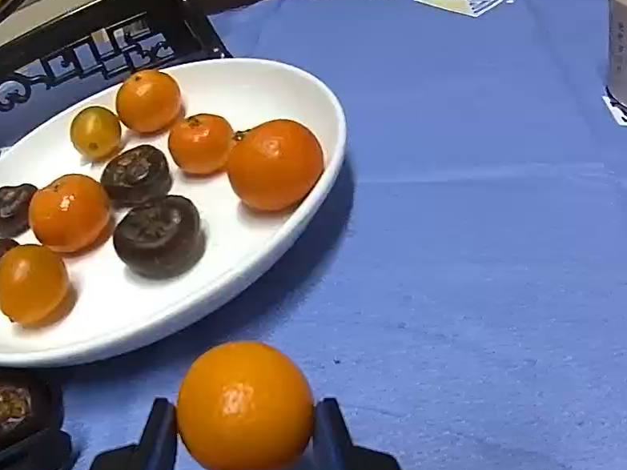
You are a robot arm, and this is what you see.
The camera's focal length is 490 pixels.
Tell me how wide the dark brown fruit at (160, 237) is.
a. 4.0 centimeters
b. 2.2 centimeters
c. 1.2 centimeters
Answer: a.
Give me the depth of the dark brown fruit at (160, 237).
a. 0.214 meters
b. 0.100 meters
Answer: a.
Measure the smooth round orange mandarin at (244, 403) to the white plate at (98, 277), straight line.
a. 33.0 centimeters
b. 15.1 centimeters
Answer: b.
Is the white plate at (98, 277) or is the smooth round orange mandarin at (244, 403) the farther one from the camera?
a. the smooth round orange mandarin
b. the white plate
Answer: b.
